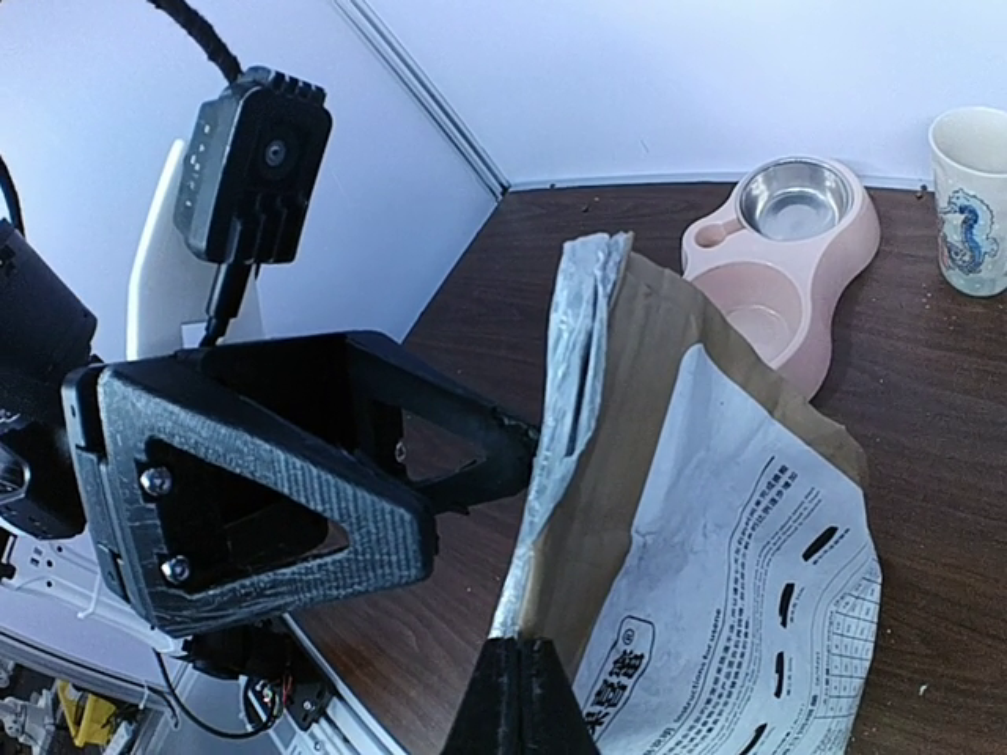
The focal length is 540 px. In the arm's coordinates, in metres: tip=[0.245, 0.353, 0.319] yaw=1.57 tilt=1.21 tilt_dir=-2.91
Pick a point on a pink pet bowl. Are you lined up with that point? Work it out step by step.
Pink pet bowl: pixel (774, 258)
Going straight down, the gripper lands at: (616, 684)
Error right in the picture ≈ 0.120 m
Error up in the picture ≈ 0.333 m
Picture right, in the arm's axes = (cos(yaw), sin(yaw)) = (cos(1.57), sin(1.57)) = (0.001, 1.000)
Picture up, in the arm's axes = (-sin(yaw), cos(yaw)) = (-1.000, 0.001)
Move = error right * picture right + error up * picture up = 0.120 * (0.001, 1.000) + 0.333 * (-1.000, 0.001) = (-0.333, 0.120) m
Target = tip + move = (0.245, 0.353) + (-0.333, 0.120) = (-0.088, 0.473) m
Distance to move = sqrt((-0.333)^2 + 0.120^2) = 0.354 m
Lined up (within 0.02 m)? 0.354 >= 0.02, so no
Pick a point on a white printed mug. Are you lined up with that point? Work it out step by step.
White printed mug: pixel (966, 252)
Going straight down, the gripper lands at: (616, 684)
Error right in the picture ≈ 0.271 m
Error up in the picture ≈ 0.251 m
Picture right, in the arm's axes = (cos(yaw), sin(yaw)) = (cos(1.57), sin(1.57)) = (0.001, 1.000)
Picture up, in the arm's axes = (-sin(yaw), cos(yaw)) = (-1.000, 0.001)
Move = error right * picture right + error up * picture up = 0.271 * (0.001, 1.000) + 0.251 * (-1.000, 0.001) = (-0.251, 0.271) m
Target = tip + move = (0.245, 0.353) + (-0.251, 0.271) = (-0.006, 0.624) m
Distance to move = sqrt((-0.251)^2 + 0.271^2) = 0.369 m
Lined up (within 0.02 m)? 0.369 >= 0.02, so no
